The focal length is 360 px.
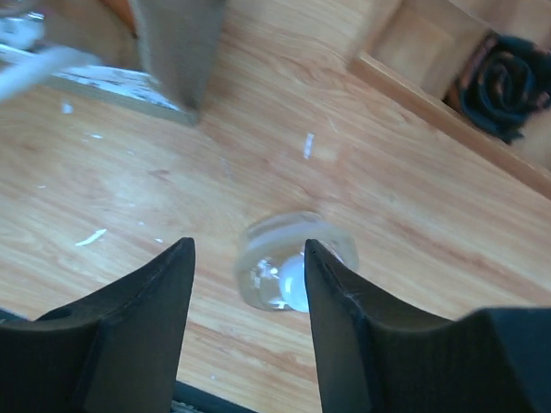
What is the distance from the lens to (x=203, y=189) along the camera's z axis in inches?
14.96

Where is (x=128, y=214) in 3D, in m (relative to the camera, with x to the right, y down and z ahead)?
(-0.155, 0.008, 0.377)

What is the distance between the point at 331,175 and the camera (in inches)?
15.29

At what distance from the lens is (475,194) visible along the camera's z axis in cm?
40.2

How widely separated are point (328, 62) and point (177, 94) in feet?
0.554

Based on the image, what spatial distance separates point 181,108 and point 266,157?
0.102m

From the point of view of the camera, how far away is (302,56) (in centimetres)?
37.4

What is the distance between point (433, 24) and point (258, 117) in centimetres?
20.6

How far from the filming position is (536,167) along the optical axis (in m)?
0.354

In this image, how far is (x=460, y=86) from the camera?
1.049 ft

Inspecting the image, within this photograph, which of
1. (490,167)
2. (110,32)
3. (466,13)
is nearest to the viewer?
(110,32)

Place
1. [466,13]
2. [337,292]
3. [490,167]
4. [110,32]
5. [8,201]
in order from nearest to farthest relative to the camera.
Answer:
1. [337,292]
2. [110,32]
3. [466,13]
4. [8,201]
5. [490,167]

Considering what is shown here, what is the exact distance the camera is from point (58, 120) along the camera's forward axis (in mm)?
362

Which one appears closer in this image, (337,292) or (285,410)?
(337,292)

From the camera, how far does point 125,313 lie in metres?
0.076

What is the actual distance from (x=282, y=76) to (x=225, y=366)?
32.1cm

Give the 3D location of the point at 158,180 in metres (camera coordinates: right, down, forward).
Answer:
(-0.123, -0.027, 0.376)

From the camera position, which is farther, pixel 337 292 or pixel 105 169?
pixel 105 169

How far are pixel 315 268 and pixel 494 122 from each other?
298 mm

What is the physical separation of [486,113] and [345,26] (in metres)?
0.162

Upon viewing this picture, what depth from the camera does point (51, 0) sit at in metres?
0.215

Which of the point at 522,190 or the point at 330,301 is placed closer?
the point at 330,301

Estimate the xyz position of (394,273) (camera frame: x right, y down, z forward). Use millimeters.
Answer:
(131, 73, 405)
